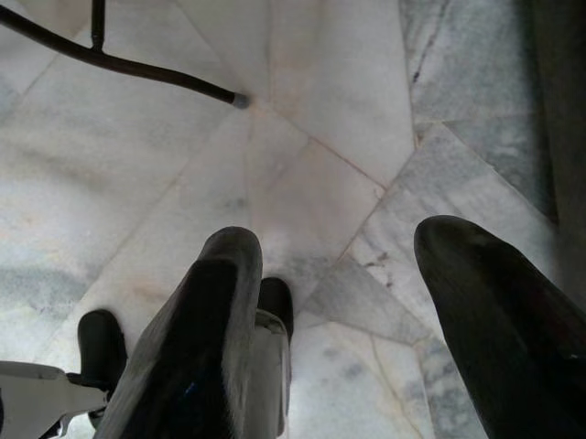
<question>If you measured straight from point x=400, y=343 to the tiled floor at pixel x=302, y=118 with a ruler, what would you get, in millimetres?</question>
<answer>approx 429 millimetres</answer>
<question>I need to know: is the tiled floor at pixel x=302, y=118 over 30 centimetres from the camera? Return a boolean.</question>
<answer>true</answer>
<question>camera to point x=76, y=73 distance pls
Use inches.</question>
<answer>Somewhere near 26.3 inches.</answer>
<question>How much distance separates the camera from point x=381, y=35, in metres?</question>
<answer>Roughly 0.681 metres from the viewpoint.</answer>
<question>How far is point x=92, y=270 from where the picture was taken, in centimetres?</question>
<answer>Roughly 63.9 centimetres.</answer>
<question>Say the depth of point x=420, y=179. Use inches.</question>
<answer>25.9 inches.</answer>
